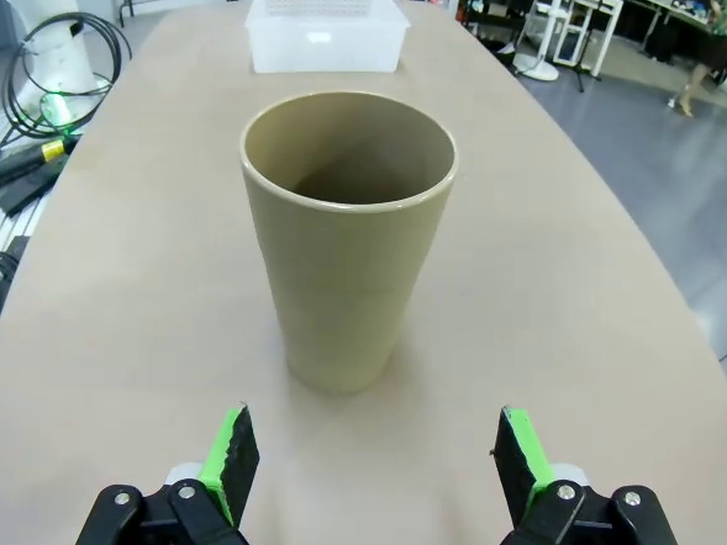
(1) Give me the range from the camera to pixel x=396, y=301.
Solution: 20.3 cm
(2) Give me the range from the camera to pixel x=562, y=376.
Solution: 28.5 cm
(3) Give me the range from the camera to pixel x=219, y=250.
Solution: 33.8 cm
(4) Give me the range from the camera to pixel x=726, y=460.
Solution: 23.8 cm
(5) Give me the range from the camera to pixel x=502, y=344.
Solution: 29.9 cm
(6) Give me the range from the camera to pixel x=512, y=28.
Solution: 245.7 cm
